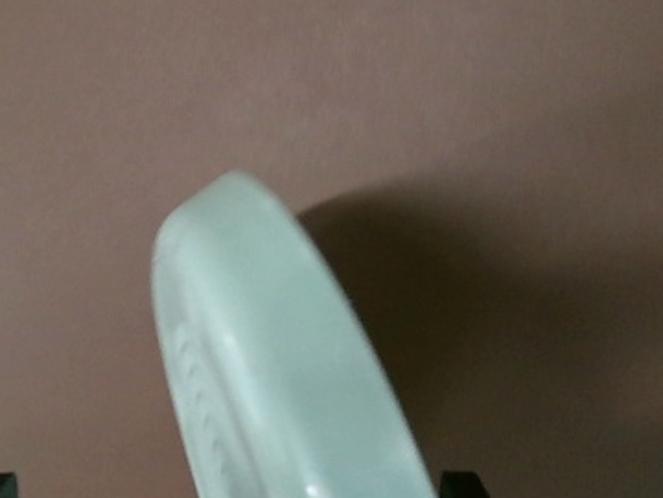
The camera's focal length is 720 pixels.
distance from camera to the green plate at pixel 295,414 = 122mm
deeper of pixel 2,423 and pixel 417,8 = Pixel 2,423
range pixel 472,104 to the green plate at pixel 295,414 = 146mm
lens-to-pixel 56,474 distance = 337mm
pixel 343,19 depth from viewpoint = 250mm
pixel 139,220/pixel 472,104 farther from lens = Pixel 139,220
